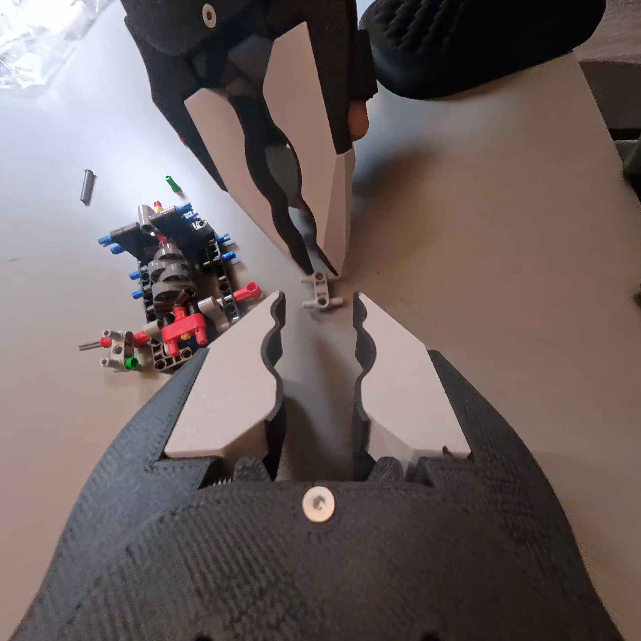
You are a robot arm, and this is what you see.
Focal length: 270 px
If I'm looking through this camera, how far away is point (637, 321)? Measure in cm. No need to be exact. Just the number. 14
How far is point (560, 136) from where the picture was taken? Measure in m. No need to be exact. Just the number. 0.19
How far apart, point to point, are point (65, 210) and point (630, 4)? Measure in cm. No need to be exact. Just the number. 230
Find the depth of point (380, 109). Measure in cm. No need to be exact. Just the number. 22
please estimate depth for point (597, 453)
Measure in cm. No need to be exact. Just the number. 13
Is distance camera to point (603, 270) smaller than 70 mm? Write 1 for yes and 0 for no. 0
